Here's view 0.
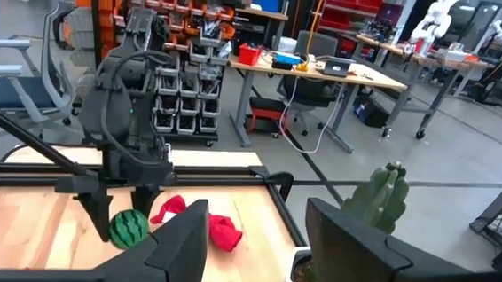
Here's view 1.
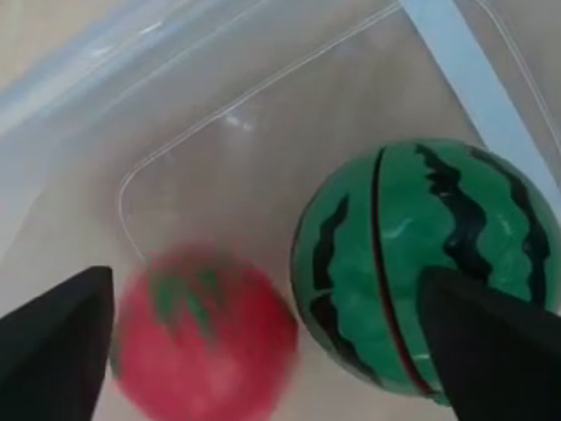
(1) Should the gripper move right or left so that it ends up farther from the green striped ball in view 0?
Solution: right
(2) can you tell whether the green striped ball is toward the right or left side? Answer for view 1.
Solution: right
